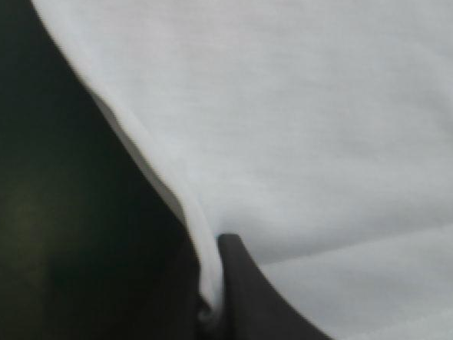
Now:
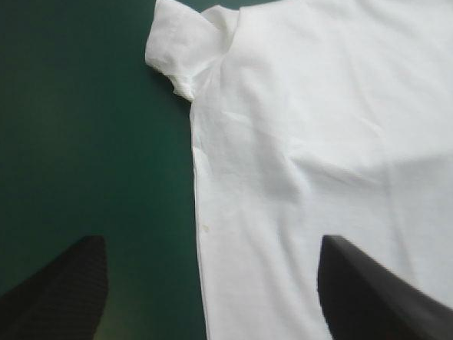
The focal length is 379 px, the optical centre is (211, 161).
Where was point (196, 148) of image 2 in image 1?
out of view
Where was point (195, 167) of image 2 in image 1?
out of view
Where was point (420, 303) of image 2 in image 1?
on the gripper
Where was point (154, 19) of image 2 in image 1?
out of view
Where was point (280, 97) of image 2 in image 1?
out of view
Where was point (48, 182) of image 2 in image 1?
out of view
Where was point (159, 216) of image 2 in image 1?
out of view
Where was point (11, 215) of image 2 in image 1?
out of view
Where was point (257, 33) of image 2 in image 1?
out of view
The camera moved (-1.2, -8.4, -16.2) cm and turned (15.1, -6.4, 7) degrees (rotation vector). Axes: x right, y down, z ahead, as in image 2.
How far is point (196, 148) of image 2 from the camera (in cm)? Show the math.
In image 1: out of view, so can't triangulate
Depth ~ 31.2 cm
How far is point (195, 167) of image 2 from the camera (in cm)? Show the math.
In image 1: out of view, so can't triangulate
Depth ~ 30.9 cm
